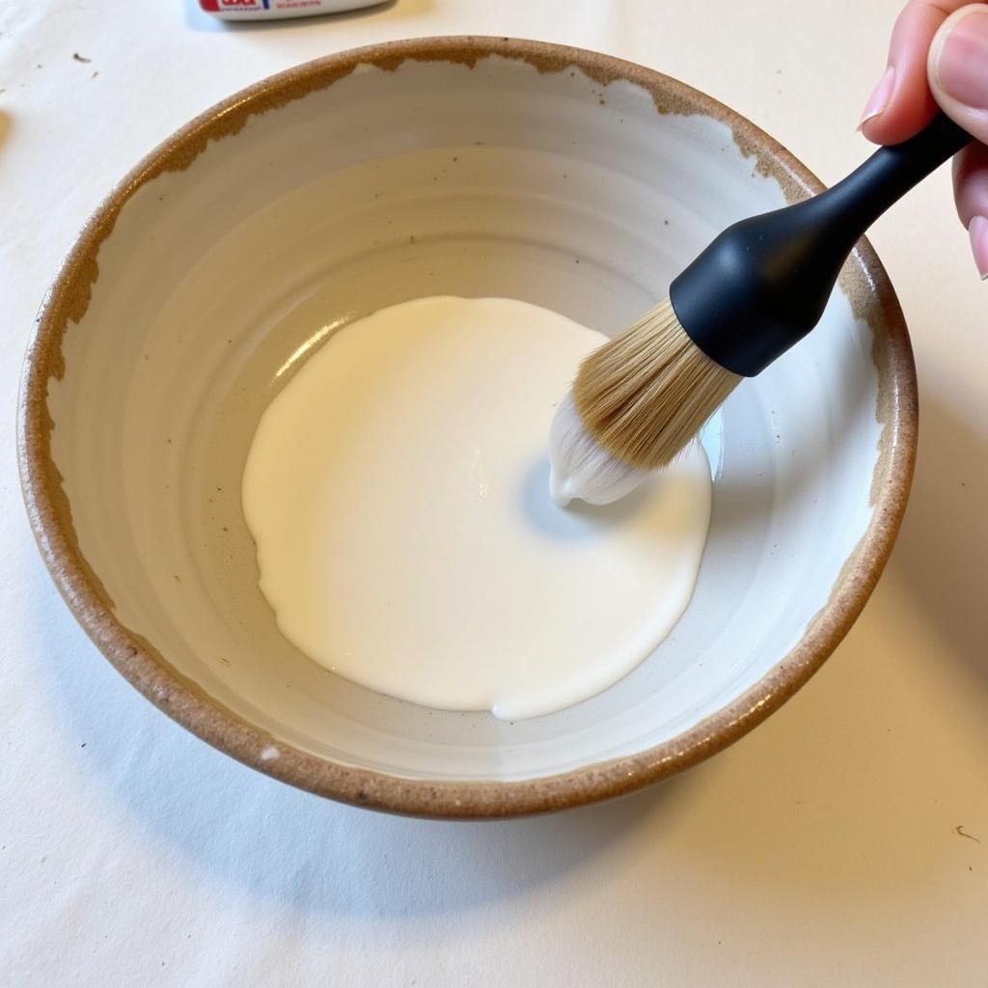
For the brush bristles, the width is 26 mm.
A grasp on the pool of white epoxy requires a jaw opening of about 94 mm.
